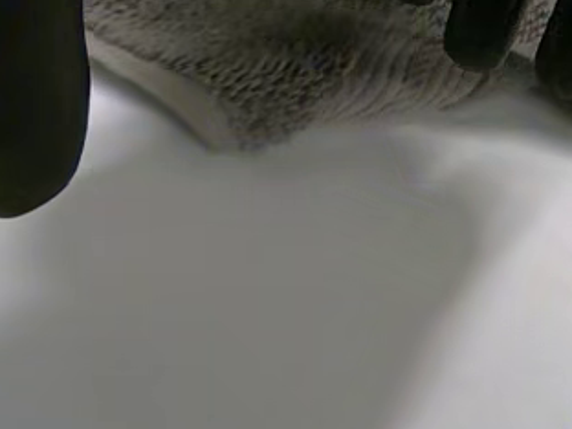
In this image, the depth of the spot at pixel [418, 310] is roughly 16.8 centimeters.
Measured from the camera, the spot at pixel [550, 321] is 17.7 centimeters away.
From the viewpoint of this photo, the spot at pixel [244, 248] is 16.4 centimeters away.
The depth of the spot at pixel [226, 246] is 16.2 centimeters.
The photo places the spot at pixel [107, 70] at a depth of 17.7 centimeters.
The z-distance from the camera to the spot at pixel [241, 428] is 14.2 centimeters.
